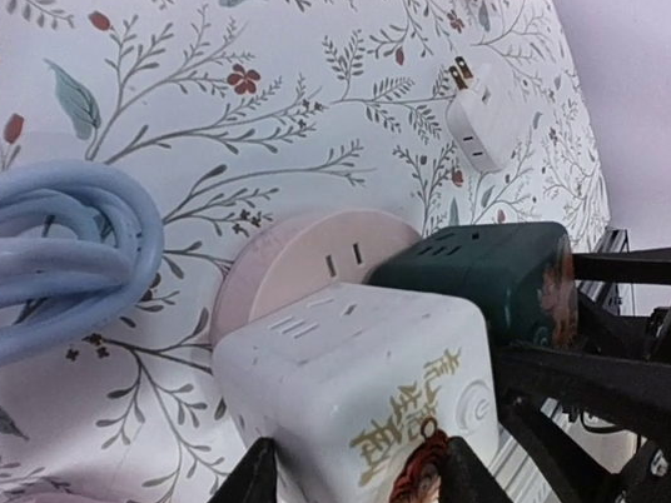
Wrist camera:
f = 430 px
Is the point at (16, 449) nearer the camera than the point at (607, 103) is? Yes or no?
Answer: yes
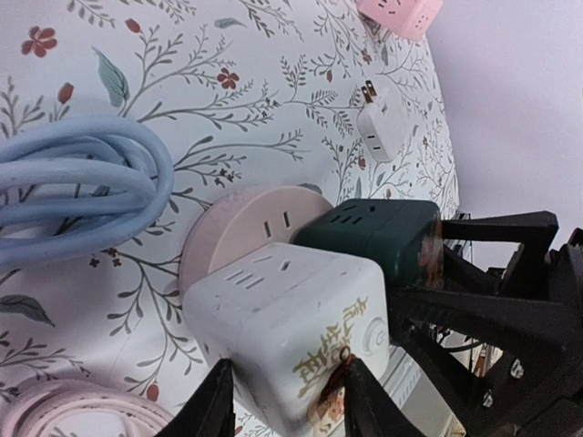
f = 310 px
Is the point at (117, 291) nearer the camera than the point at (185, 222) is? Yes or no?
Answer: yes
